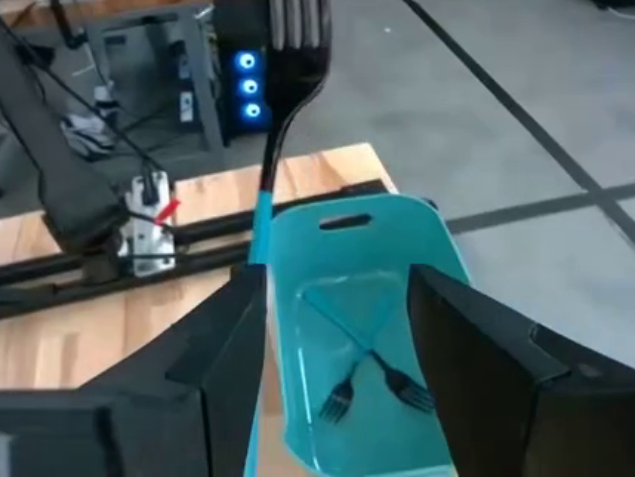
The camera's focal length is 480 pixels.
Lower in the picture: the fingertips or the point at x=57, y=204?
the fingertips
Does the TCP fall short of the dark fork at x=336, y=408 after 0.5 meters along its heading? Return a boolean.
false
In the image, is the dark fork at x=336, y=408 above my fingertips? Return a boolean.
false
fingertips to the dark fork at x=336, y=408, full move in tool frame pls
right by 0.023 meters, down by 0.301 meters and forward by 0.282 meters
